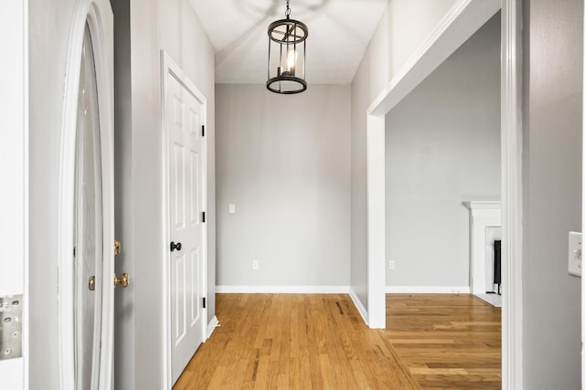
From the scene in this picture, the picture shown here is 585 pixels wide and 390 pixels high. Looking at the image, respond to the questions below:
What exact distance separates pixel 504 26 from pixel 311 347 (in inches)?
96.2

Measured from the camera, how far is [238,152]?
4.21 metres

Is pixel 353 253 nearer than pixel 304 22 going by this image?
No

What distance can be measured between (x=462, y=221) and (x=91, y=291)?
13.4 feet

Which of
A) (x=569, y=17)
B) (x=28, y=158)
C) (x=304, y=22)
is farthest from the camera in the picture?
(x=304, y=22)

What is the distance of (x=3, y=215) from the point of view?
0.61 m

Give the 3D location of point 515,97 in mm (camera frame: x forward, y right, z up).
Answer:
(1055, 707, 311)

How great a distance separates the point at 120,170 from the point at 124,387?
3.26 feet

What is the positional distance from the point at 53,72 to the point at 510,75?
129 centimetres

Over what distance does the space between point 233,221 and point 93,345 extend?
10.3 feet

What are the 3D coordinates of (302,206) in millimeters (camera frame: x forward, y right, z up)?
(4238, 123, -152)

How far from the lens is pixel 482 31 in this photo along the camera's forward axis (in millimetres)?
3457

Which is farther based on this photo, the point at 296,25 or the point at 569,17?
the point at 296,25

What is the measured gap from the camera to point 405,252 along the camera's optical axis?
412 centimetres

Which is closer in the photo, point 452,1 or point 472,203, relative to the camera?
point 452,1

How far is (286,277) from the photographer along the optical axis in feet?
13.9

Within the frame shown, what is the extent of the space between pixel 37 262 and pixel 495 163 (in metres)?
4.61

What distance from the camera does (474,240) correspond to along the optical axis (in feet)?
13.3

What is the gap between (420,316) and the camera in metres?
3.38

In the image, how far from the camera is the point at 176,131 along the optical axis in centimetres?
221

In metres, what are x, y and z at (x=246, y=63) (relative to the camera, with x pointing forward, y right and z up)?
(3.60, -0.50, 1.43)

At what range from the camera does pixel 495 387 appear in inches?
83.8

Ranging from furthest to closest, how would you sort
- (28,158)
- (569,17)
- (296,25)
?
(296,25) → (569,17) → (28,158)
